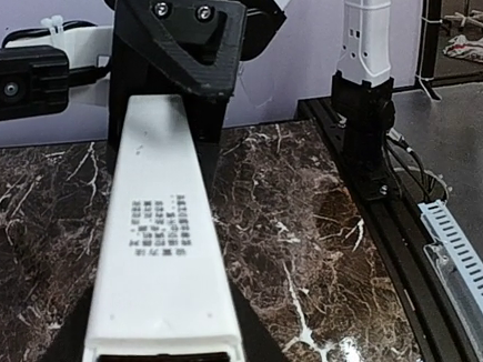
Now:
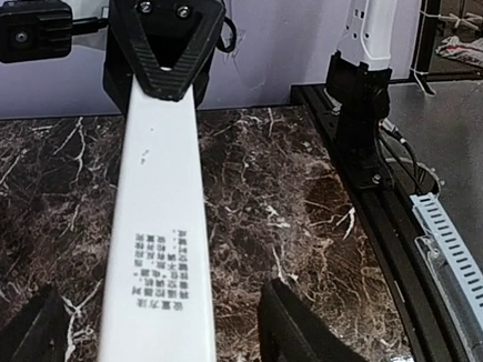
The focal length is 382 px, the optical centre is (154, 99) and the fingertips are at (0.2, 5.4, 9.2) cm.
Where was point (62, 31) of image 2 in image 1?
[58, 81]
